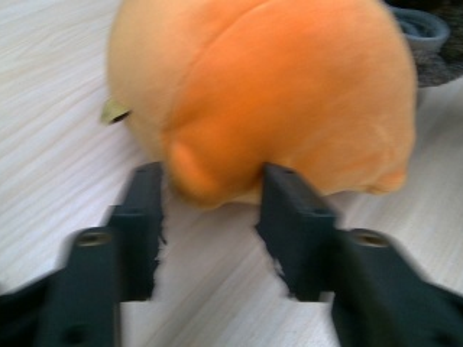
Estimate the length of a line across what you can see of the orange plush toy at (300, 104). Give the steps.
Physical size ~ 12.3 cm
Opposite edges: (107, 104), (414, 104)
Apparent size = 414 - 107 = 307 px
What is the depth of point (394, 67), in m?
0.099
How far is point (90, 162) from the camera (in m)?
0.177
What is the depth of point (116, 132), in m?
0.191
